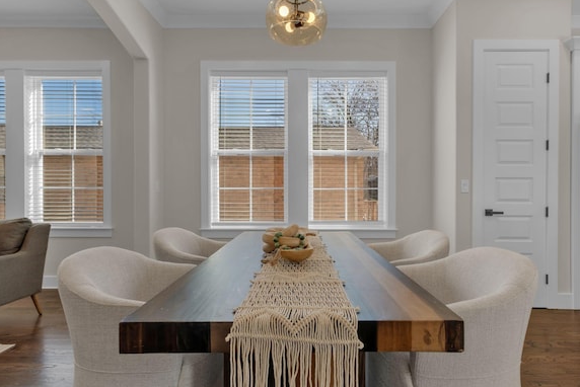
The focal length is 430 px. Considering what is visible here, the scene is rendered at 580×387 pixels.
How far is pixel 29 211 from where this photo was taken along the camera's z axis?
4.68 meters

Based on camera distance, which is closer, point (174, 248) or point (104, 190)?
point (174, 248)

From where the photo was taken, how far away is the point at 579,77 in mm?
3877

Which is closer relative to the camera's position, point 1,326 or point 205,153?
point 1,326

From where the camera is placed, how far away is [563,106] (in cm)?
389

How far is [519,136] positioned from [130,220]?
13.0ft

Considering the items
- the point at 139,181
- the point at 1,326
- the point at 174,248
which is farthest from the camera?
the point at 139,181

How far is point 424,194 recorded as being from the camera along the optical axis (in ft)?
14.8

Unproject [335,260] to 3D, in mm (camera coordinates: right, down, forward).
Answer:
(208, 310, 1971)

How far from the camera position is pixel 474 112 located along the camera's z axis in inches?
152

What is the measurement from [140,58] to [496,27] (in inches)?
131

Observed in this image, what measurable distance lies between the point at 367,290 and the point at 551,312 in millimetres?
3272

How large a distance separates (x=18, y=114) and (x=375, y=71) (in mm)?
3843

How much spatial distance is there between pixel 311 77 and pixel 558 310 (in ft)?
10.8

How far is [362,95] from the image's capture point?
4593 mm

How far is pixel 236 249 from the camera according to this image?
2.30 m

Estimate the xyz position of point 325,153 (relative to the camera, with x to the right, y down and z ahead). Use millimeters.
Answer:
(390, -433, 4620)

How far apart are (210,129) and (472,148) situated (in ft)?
8.62

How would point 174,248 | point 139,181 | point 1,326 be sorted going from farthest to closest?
point 139,181, point 1,326, point 174,248

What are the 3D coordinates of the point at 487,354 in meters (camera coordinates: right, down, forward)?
(0.65, 0.53, 1.41)

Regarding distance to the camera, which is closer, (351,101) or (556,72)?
(556,72)

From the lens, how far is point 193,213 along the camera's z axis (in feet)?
15.0

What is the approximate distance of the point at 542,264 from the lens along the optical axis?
3.89 metres
